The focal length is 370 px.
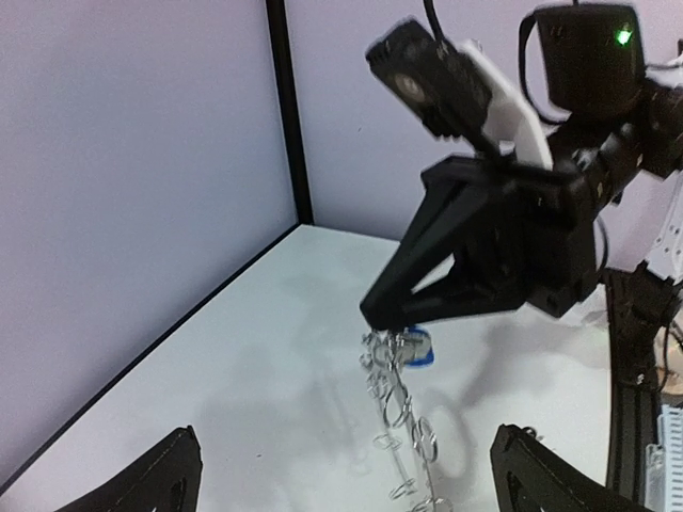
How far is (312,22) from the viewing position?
0.665 meters

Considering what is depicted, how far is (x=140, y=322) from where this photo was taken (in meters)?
0.585

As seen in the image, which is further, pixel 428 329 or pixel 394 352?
pixel 428 329

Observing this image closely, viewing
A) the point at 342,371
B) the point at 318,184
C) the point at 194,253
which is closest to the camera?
the point at 342,371

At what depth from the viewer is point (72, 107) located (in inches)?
15.63

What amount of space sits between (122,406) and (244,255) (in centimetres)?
42.2

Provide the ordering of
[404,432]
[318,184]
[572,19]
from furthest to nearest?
[318,184] → [404,432] → [572,19]

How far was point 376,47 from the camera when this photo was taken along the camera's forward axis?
0.438ft

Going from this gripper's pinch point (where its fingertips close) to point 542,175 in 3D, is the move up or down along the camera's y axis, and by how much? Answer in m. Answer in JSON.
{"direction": "up", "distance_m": 0.090}

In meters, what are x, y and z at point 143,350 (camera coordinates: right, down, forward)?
(-0.348, 0.171, 0.598)

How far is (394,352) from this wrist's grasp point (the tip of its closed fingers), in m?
0.091

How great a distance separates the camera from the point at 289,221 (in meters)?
0.915

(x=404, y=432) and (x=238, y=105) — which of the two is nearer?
(x=404, y=432)

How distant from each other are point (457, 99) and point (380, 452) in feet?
1.296

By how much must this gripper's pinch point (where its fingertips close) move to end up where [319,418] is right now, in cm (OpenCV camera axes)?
(-2.0, 15.6, 35.3)

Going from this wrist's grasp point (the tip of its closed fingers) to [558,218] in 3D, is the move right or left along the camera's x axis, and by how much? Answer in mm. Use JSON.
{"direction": "right", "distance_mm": 95}

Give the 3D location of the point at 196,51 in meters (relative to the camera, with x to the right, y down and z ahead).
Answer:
(-0.243, -0.367, 0.554)

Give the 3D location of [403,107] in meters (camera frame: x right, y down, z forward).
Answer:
(0.141, -0.297, 0.675)

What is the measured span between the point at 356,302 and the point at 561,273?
1.658 feet

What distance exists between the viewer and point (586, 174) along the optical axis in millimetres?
159

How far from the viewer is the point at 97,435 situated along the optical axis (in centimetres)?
42.5

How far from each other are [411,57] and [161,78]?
547 mm

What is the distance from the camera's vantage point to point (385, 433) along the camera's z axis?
1.361ft

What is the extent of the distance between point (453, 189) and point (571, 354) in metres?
0.463

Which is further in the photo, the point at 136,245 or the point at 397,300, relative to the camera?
the point at 136,245

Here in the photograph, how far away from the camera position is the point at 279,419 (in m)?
0.448

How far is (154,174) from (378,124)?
45.0 centimetres
